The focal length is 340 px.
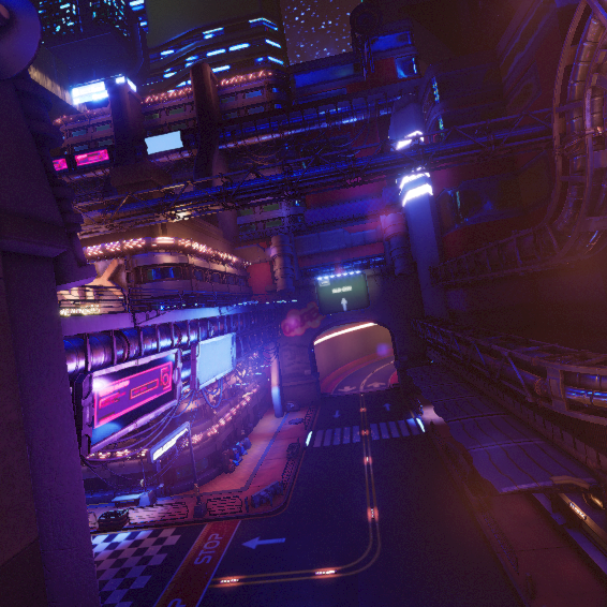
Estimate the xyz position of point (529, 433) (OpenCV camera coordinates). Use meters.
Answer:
(12.75, 7.31, 18.95)

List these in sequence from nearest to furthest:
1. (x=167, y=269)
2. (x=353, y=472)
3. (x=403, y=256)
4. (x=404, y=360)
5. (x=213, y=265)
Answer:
(x=353, y=472) < (x=167, y=269) < (x=213, y=265) < (x=403, y=256) < (x=404, y=360)

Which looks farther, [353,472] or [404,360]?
[404,360]

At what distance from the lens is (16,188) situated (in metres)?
11.0

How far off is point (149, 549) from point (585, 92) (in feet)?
118

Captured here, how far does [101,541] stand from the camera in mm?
27060

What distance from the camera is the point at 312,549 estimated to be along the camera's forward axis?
21722 mm

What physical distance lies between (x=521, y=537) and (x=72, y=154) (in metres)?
77.0

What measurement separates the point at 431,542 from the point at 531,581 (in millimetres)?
5805

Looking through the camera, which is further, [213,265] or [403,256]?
[403,256]

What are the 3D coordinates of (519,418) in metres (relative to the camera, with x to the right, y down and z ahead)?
(13.57, 7.19, 21.07)

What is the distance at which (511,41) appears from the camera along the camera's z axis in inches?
1399

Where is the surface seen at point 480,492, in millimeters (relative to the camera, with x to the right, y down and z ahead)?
(11771, 12473, 22501)

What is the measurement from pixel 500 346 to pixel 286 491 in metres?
20.3

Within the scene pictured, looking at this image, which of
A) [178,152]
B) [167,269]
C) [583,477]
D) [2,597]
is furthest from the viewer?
[178,152]

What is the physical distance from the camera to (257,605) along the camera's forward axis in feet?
60.5

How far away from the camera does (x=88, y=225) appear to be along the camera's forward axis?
92.3 feet

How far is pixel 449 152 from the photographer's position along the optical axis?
79.5 ft

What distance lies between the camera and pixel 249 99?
62.2 meters

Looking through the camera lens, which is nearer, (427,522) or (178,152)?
(427,522)

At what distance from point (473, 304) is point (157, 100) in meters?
65.7

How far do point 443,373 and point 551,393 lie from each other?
2061 centimetres

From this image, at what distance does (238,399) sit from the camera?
3962 cm
